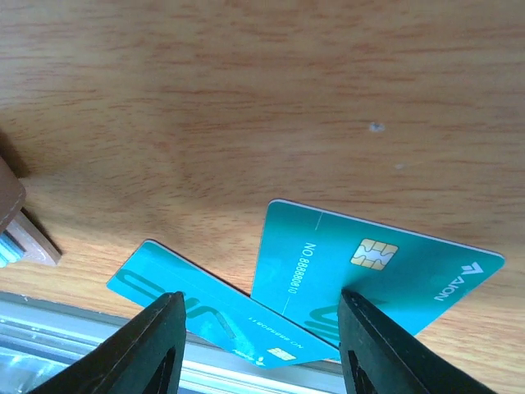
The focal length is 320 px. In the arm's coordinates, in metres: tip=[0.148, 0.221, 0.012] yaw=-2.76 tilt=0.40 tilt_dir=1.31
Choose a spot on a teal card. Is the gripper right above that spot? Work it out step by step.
Teal card: at (223, 315)
Where the gripper would land: (268, 284)
Error right in the picture ≈ -0.017 m
Error up in the picture ≈ -0.032 m
Picture right, in the arm's axes = (cos(yaw), sin(yaw)) = (cos(-2.76), sin(-2.76)) = (-0.928, -0.372)
Picture up, in the arm's axes = (-sin(yaw), cos(yaw)) = (0.372, -0.928)
Move = error right · picture right + error up · picture up = -0.017 · (-0.928, -0.372) + (-0.032) · (0.372, -0.928) = (0.004, 0.036) m
Goal = tip + move = (0.148, 0.221) + (0.004, 0.036) = (0.152, 0.257) m
Length of the move = √(0.004² + 0.036²) = 0.036 m
Lined up (within 0.02 m)? 0.036 ≥ 0.02, so no
